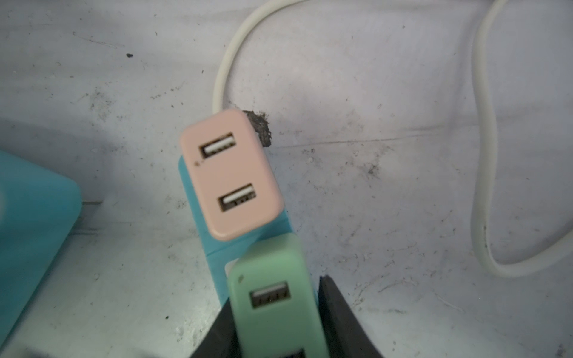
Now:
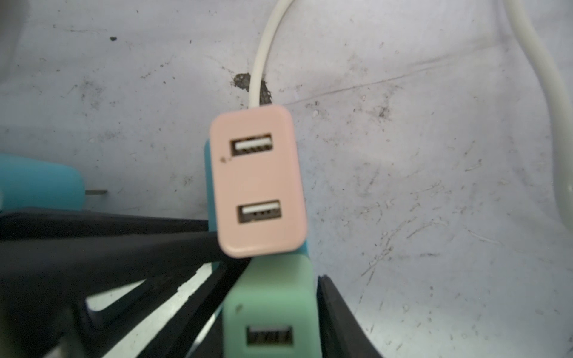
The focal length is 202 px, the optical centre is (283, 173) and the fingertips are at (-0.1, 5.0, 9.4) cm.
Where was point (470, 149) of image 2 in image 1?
[447, 218]
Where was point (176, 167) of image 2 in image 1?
[172, 190]
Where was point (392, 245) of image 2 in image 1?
[364, 297]
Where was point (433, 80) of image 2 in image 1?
[422, 147]
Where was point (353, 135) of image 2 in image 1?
[342, 187]
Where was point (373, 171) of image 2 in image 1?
[356, 224]
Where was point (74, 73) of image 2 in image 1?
[86, 82]
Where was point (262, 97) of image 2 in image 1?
[262, 136]
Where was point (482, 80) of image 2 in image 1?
[466, 154]
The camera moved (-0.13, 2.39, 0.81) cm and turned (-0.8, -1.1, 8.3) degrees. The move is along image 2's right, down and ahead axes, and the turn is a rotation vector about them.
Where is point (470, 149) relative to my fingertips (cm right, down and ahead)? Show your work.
Same point in image 1: (447, 218)
Lens distortion: small, but non-square pixels can throw off triangulation
Depth by eye ≈ 12.7 cm
Right of the camera = (x - centre x) · depth / focal length = (470 - 283) · 12.7 / 202 = 11.8 cm
Down from the camera = (y - centre y) · depth / focal length = (149 - 173) · 12.7 / 202 = -1.5 cm
From the fingertips = (right, down, depth) - fingertips = (11.8, -1.5, 12.7) - (-0.1, 5.0, 9.4) = (11.9, -6.5, 3.3) cm
Between the fingers? no
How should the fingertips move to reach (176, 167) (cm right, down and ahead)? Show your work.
Same point in image 1: (172, 190)
Lens distortion: small
Corrected for the turn = (172, 190) rotated by (0.8, 1.1, -8.3) degrees = (181, 202)
Parallax in y = 202 - 167 = 35 px
Pixels from centre = 202 - 173 = 29 px
Depth = (focal length · move down - pixels from centre · move ahead) / parallax = (202 · 2.39 - 29 · 0.81) / 35 = (482.78 - 23.49) / 35 = 459.29 / 35 = 13.1 cm
Right of the camera = (x - centre x) · depth / focal length = (176 - 283) · 13.1 / 202 = -6.9 cm
Down from the camera = (y - centre y) · depth / focal length = (167 - 173) · 13.1 / 202 = -0.4 cm
From the fingertips = (right, down, depth) - fingertips = (-6.9, -0.4, 13.1) - (-0.1, 5.0, 9.4) = (-6.8, -5.4, 3.7) cm
Between the fingers? no
